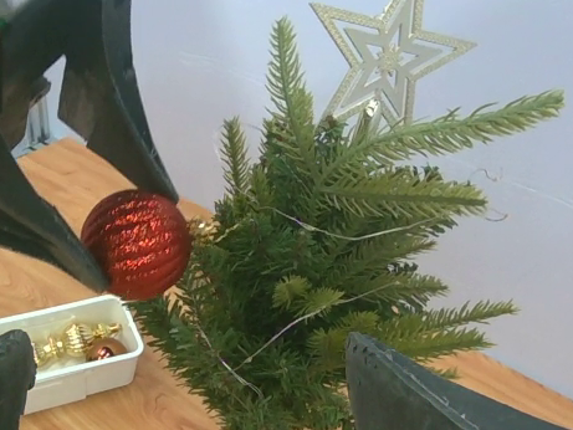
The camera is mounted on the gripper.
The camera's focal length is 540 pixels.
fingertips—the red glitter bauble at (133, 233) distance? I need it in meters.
0.119 meters
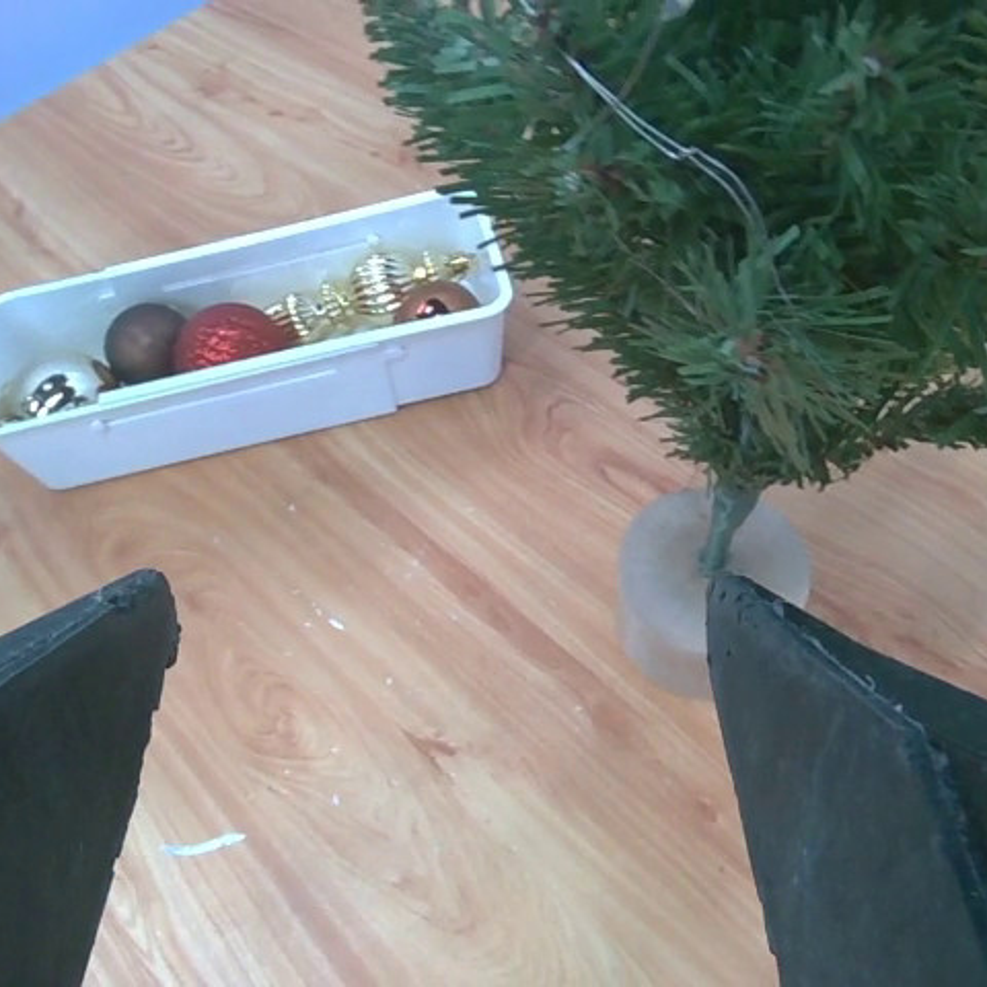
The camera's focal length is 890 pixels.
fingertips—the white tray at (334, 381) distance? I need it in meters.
0.300 meters
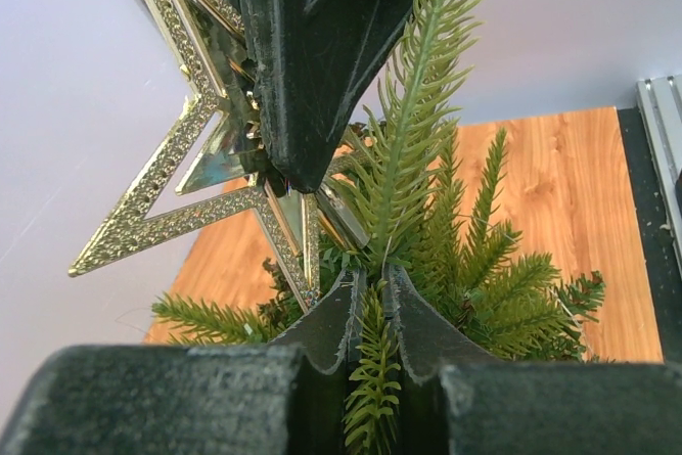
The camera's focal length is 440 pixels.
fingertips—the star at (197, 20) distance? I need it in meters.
0.092 meters
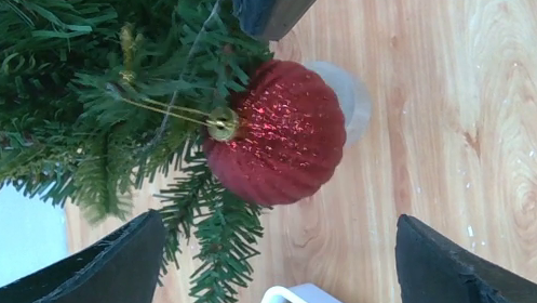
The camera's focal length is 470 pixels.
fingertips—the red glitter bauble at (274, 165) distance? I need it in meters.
0.020 meters
